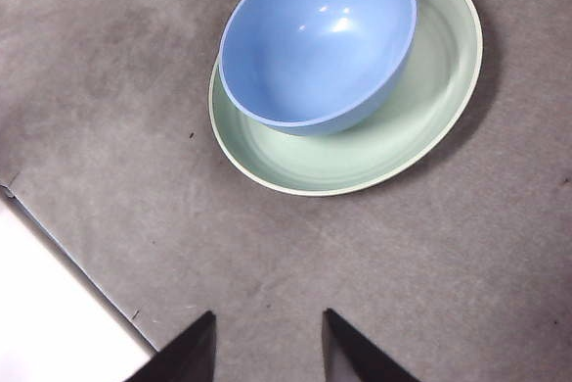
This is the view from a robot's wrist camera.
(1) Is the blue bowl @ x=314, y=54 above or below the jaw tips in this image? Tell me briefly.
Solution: In the image, the blue bowl @ x=314, y=54 is above the jaw tips.
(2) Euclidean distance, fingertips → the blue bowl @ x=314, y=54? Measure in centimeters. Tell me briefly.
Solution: Straight-line range from the fingertips to the blue bowl: 28.1cm.
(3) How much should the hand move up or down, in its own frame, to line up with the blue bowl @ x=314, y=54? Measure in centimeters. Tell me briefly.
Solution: Shift 6.7cm up.
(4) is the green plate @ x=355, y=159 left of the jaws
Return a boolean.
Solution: false
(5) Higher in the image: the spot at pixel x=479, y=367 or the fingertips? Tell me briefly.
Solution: In the image, the fingertips appear higher than the spot at pixel x=479, y=367.
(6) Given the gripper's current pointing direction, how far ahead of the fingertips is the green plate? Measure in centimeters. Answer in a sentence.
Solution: Along the gripper's pointing direction, the green plate lies ahead of the fingertips by 20.7cm.
